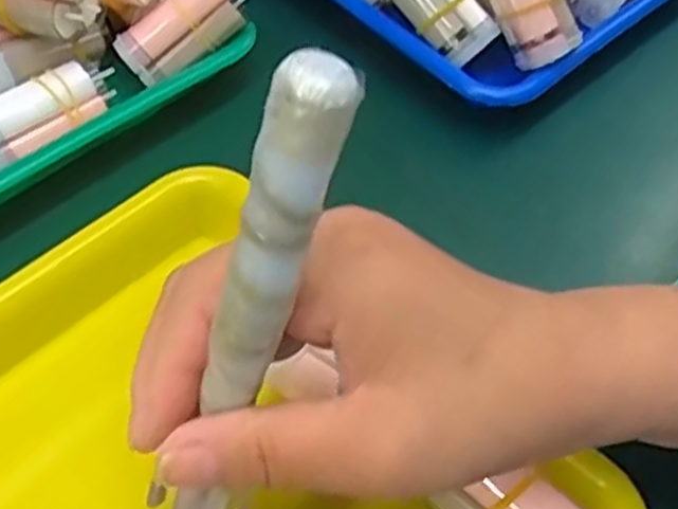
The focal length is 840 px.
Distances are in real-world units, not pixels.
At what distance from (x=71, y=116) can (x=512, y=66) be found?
0.233 metres

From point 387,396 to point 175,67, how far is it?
27.4cm

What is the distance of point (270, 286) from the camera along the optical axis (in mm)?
191

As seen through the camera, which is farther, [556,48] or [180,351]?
[556,48]

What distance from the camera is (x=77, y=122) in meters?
0.407

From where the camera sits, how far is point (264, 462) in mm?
215

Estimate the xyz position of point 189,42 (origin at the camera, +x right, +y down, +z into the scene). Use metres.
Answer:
(-0.076, -0.107, 0.428)

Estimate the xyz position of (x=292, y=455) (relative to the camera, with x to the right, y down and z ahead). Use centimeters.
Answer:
(-1.2, 5.1, 21.3)

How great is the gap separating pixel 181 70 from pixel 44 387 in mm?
171

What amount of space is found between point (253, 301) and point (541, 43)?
0.306 m

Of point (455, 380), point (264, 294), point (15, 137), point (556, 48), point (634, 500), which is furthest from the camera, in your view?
point (556, 48)

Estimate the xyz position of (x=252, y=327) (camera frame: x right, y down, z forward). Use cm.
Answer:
(-2.0, 1.7, 20.0)

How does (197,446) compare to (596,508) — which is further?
(596,508)

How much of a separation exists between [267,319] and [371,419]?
0.038m

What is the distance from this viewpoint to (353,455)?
21.1cm

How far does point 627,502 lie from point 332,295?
0.543 feet

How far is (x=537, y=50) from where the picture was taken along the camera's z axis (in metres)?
0.446

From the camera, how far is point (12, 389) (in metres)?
0.372

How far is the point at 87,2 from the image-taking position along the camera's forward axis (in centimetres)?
39.8

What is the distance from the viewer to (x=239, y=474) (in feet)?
0.712

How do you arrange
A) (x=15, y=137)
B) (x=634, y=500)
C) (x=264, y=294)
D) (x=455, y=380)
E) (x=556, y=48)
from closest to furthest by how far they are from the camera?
1. (x=264, y=294)
2. (x=455, y=380)
3. (x=634, y=500)
4. (x=15, y=137)
5. (x=556, y=48)

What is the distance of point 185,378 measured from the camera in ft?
0.732

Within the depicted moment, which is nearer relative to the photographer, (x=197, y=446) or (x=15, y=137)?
(x=197, y=446)
